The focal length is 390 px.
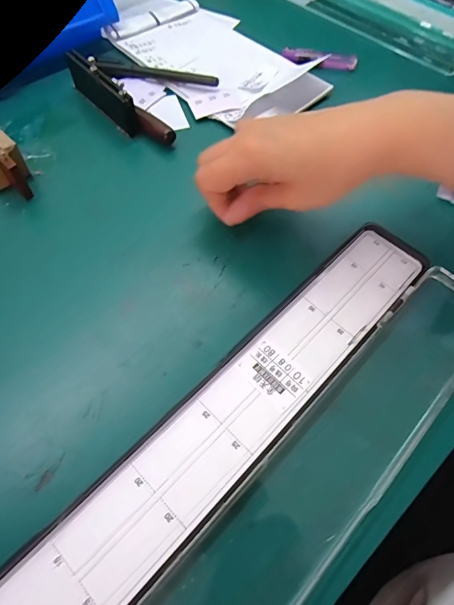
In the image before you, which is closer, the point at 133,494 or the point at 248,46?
the point at 133,494

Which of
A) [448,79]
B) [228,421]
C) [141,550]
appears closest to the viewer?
[141,550]

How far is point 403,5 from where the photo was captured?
47.2cm

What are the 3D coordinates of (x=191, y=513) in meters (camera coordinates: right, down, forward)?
(-0.018, 0.108, 0.202)

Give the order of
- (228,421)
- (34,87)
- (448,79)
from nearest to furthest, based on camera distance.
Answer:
(228,421)
(34,87)
(448,79)

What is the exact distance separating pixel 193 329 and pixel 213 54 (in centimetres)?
31.2

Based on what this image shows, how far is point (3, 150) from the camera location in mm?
287

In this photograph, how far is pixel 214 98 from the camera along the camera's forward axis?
36.9cm

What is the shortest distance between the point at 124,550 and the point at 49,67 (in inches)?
16.37

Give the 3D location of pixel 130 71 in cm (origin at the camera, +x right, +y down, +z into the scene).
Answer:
(-9.3, -22.3, 38.0)

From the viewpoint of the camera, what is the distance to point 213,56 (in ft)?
1.33

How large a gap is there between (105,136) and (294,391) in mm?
273

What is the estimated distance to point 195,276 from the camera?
27.7 cm

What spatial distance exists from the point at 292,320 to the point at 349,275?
0.06 metres

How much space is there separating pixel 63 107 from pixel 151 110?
0.08 meters

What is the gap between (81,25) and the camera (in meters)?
0.39

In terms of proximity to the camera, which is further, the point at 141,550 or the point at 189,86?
the point at 189,86

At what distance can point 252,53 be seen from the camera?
16.15 inches

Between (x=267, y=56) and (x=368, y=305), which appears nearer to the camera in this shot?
(x=368, y=305)

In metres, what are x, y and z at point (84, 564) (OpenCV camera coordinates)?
(-0.068, 0.125, 0.189)

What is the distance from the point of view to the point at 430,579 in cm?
31.1

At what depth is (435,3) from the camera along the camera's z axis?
0.46m

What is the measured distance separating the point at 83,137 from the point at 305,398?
0.937 feet
